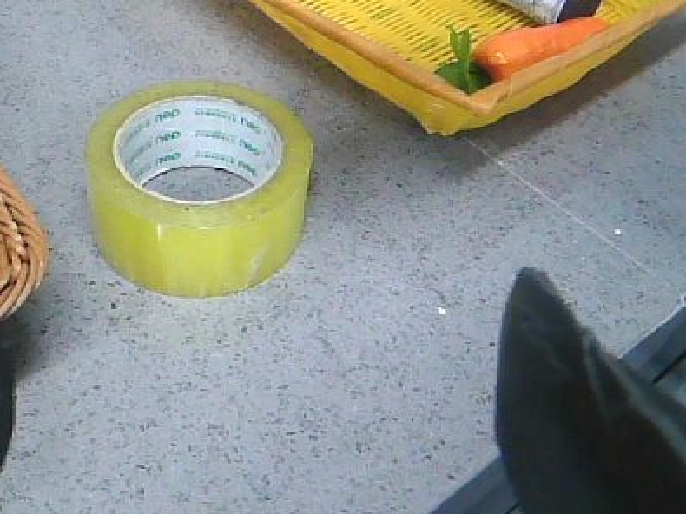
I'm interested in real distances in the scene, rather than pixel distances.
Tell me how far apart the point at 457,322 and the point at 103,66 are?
0.274m

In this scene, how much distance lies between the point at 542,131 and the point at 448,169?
0.075 meters

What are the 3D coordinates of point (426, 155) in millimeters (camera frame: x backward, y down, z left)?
(-496, -59, -48)

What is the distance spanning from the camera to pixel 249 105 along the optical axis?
43.3 cm

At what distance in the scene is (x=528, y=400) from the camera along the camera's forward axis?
104 mm

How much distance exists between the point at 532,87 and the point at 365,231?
0.116 metres

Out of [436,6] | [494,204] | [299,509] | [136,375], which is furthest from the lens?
[436,6]

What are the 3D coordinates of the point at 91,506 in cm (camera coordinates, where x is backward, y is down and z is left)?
(-33.1, 9.5, 9.6)

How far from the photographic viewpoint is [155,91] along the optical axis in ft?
1.421

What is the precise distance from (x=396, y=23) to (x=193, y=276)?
27.2 centimetres

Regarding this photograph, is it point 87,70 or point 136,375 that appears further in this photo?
point 87,70

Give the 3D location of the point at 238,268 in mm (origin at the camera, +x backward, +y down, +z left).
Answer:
(-399, 5, 49)

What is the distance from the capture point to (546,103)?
21.42 inches

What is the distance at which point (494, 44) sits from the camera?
0.500 m

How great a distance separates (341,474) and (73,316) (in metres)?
0.141

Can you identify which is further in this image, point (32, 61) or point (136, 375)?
point (32, 61)

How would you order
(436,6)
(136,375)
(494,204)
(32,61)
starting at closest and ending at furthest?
(136,375) < (494,204) < (32,61) < (436,6)

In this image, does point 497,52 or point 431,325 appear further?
point 497,52

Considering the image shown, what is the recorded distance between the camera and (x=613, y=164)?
0.510 m

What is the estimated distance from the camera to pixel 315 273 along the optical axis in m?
0.425

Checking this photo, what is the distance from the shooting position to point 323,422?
14.53 inches

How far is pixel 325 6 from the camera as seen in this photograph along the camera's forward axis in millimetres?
582

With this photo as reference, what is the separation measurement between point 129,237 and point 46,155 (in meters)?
0.112
